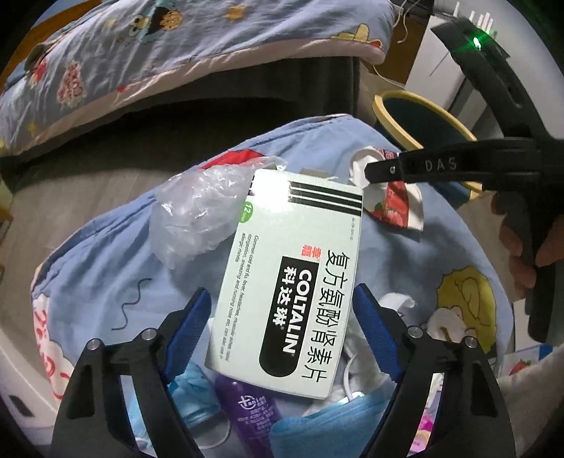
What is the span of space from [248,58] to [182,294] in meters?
0.381

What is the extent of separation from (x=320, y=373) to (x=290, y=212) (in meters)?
0.089

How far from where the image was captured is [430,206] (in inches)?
8.15

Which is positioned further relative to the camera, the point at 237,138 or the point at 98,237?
the point at 237,138

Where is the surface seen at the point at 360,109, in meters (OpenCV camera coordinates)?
(0.313, -0.495, 0.731)

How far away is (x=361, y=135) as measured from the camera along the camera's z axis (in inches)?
9.71

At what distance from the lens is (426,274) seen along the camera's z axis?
171 mm

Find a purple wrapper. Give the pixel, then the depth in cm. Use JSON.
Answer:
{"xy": [247, 412], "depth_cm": 9.5}

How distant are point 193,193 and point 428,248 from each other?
0.714 feet

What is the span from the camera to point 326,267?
0.111m

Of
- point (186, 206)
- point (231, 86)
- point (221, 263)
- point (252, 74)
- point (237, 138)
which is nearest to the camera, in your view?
point (186, 206)

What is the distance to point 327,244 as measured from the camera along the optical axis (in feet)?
0.379

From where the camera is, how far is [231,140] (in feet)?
1.865

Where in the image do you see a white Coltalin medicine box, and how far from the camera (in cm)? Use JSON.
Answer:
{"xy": [293, 282], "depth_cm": 10.9}

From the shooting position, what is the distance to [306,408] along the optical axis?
119mm

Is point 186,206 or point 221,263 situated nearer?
point 186,206

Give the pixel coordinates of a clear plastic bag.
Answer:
(194, 218)

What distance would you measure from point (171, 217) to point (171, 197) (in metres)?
0.016

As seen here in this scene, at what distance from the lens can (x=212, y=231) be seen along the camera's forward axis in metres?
0.133

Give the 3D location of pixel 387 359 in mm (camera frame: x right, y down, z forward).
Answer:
(42, 50, 68)
